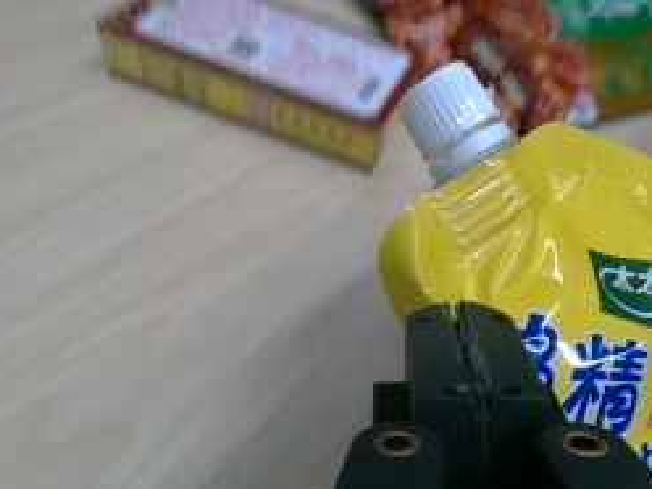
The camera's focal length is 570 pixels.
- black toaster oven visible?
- no
- What gripper opening do I need for the white cap (meters)? Round it.
- 0.02 meters
